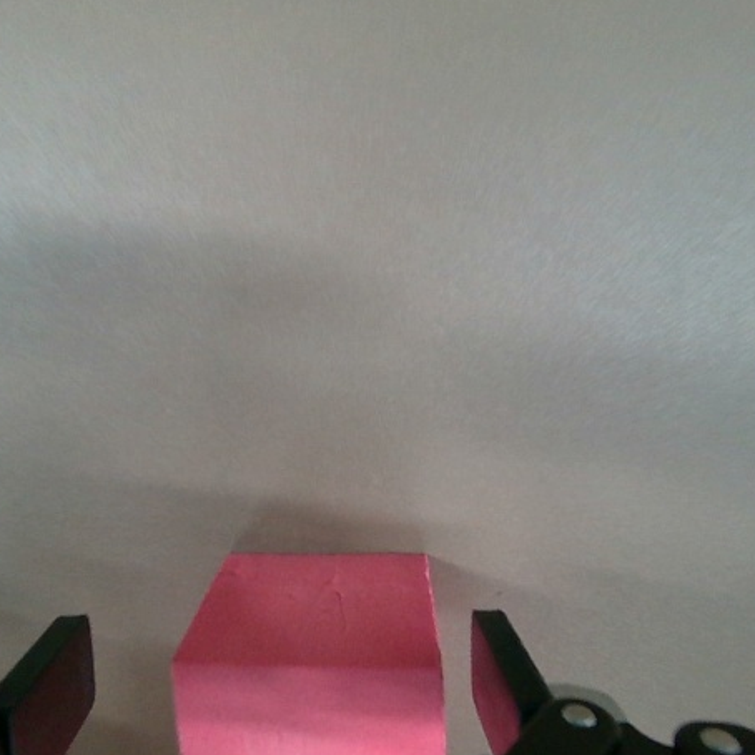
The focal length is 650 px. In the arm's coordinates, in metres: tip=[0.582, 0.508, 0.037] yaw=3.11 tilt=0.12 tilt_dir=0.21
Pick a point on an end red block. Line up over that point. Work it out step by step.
End red block: pixel (306, 654)
Going straight down, the gripper lands at: (282, 624)
Error right in the image ≈ 0.010 m
Error up in the image ≈ 0.006 m (measured parallel to the ground, though from here the point appears below the landing spot)
Image right, in the arm's axes = (cos(yaw), sin(yaw)) = (cos(3.11), sin(3.11)) = (-1.000, 0.032)
Image up, in the arm's axes = (-sin(yaw), cos(yaw)) = (-0.032, -1.000)
Move = error right × image right + error up × image up = 0.010 × (-1.000, 0.032) + 0.006 × (-0.032, -1.000) = (-0.010, -0.006) m
Target = tip + move = (0.582, 0.508) + (-0.010, -0.006) = (0.572, 0.502) m
Length of the move = √((-0.010)² + (-0.006)²) = 0.012 m
Lined up already (within 0.02 m)? 0.012 < 0.02, so yes
